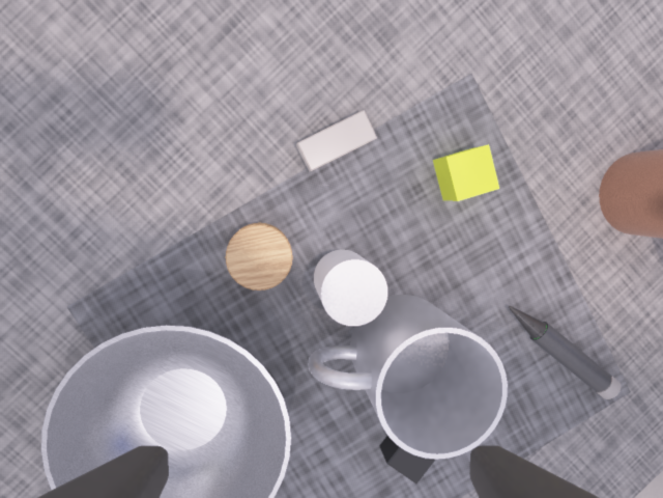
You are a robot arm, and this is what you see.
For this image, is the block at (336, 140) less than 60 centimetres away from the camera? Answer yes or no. Yes.
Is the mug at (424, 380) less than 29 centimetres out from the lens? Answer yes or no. No.
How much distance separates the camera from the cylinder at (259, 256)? 36.5 centimetres.
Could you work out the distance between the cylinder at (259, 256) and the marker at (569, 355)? 25.2 centimetres.
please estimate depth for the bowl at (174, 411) 38.8 centimetres.
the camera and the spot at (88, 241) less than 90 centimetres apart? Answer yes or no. Yes.
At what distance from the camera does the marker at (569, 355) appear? 40.5 centimetres.
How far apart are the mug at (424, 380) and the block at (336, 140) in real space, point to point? 19.7 centimetres.
